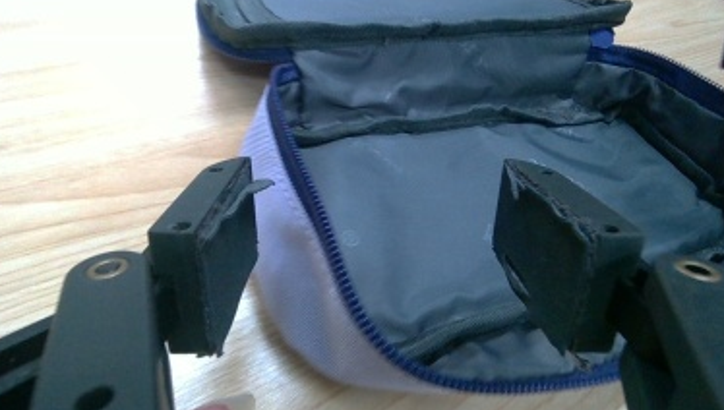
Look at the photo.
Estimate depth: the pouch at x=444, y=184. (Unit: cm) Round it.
About 18 cm from the camera.

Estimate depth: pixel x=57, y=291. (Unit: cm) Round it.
About 13 cm from the camera.

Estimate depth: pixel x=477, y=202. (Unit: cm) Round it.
About 17 cm from the camera.

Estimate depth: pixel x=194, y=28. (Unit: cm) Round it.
About 21 cm from the camera.

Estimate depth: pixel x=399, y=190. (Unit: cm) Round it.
About 17 cm from the camera.

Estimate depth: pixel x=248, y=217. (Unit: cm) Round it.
About 10 cm from the camera.

